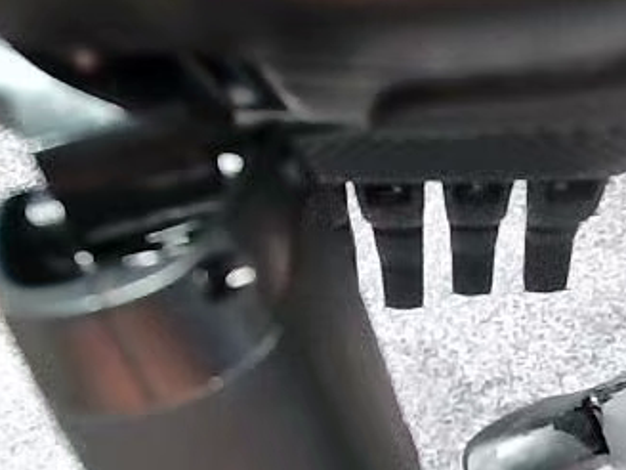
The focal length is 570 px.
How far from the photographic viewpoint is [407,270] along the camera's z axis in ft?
0.538

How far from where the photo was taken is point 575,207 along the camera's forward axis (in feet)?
0.356

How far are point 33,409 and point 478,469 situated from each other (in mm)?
363

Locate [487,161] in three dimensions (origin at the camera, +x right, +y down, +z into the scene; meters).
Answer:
(0.020, -0.008, 0.066)

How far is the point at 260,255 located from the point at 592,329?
46.8 centimetres

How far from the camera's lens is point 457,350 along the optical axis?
468mm

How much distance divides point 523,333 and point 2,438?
0.434 metres

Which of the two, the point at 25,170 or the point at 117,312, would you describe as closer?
the point at 117,312

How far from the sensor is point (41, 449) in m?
0.490

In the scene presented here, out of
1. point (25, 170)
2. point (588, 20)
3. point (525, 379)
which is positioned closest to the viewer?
point (588, 20)

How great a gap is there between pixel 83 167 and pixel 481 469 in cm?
42.7

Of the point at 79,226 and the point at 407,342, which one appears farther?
the point at 407,342

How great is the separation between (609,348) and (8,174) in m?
0.551

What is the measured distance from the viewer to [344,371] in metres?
0.065

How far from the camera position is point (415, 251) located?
15.8 centimetres

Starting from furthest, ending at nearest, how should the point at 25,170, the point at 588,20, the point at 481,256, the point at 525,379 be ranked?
the point at 25,170 → the point at 525,379 → the point at 481,256 → the point at 588,20

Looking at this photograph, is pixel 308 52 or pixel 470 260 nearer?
pixel 308 52

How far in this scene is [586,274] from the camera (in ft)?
1.544

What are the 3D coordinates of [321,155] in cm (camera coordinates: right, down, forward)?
(0.1, -0.8, 6.4)

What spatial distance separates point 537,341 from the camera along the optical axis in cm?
45.8

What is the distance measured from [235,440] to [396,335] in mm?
435

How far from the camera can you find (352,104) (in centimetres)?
5.4

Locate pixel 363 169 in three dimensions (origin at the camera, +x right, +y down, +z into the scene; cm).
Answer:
(0.6, -0.7, 6.8)
